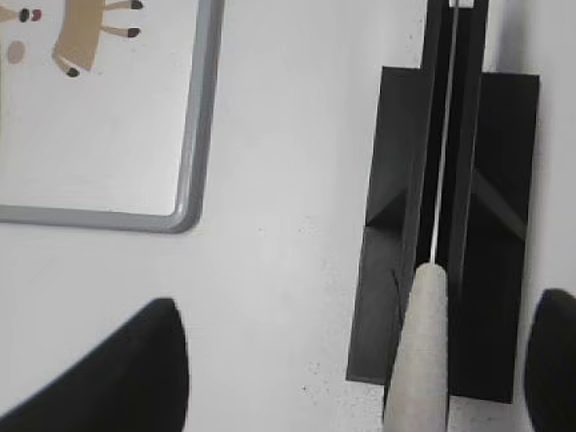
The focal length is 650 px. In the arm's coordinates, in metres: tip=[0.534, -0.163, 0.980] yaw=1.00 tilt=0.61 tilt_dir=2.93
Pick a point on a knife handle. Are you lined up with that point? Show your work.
Knife handle: at (423, 408)
Spot straight below the gripper: (409, 334)
Offset right in the picture ≈ 0.003 m
Offset up in the picture ≈ -0.019 m
Picture right, in the arm's axes = (cos(yaw), sin(yaw)) = (cos(1.00), sin(1.00)) = (0.540, 0.841)
Picture up, in the arm's axes = (-sin(yaw), cos(yaw)) = (-0.841, 0.540)
Move = offset right · picture right + offset up · picture up = 0.003 · (0.540, 0.841) + (-0.019) · (-0.841, 0.540) = (0.018, -0.008) m
New position = tip + move = (0.534, -0.163) + (0.018, -0.008) = (0.552, -0.171) m
Length of the move = √(0.018² + (-0.008)²) = 0.01970 m
Lined up (within 0.02 m)? 0.01970 < 0.02, so yes
